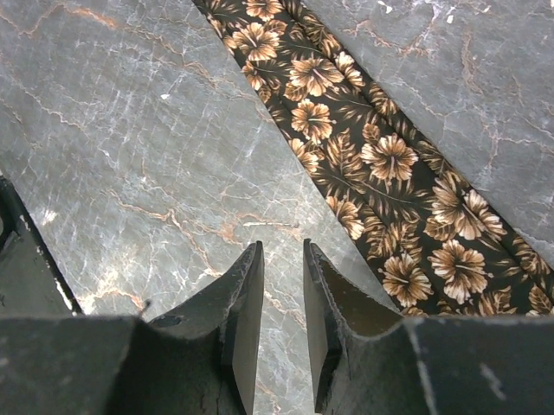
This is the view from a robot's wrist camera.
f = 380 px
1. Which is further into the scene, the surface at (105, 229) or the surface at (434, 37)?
The surface at (105, 229).
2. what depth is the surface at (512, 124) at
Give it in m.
0.164 metres.
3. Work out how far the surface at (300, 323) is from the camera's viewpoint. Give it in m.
0.204 metres.
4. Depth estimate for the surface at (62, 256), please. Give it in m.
0.294 metres.
